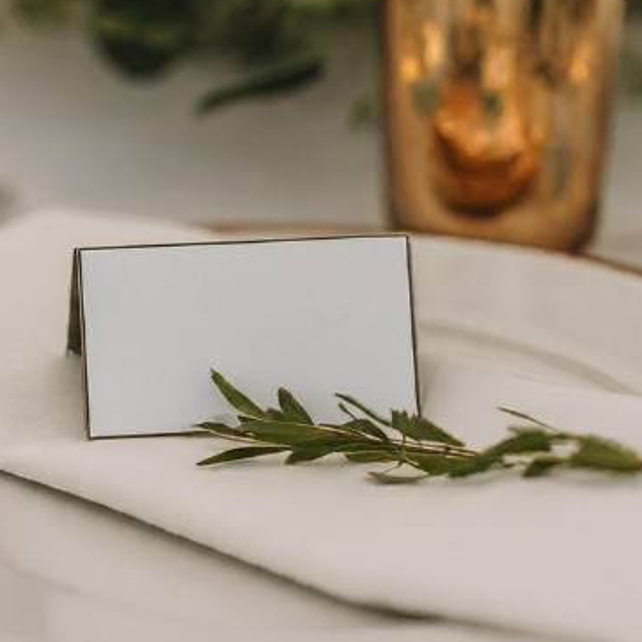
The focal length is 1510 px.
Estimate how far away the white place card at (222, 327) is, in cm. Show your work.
Edges: (67, 345), (415, 327)
True span ≈ 9.1 cm
Span in the image = √((415 − 67)² + (345 − 327)²) = 348 px
Depth = focal length × true span / span in the image = 1510 × 9.1 / 348 = 39.5 cm
